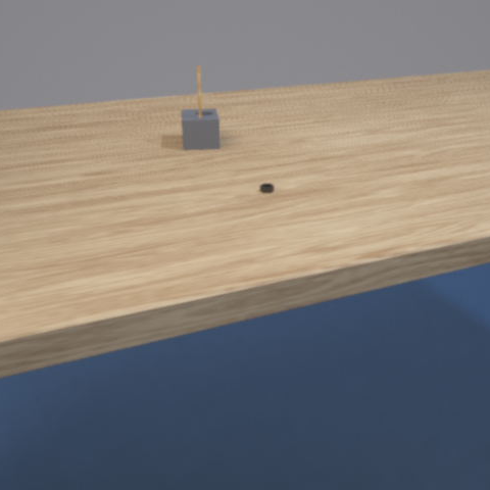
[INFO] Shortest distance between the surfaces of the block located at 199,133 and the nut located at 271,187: 16.8 cm
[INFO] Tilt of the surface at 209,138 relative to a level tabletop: 90°
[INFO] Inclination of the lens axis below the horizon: 25°
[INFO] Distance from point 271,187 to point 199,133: 19.0 cm
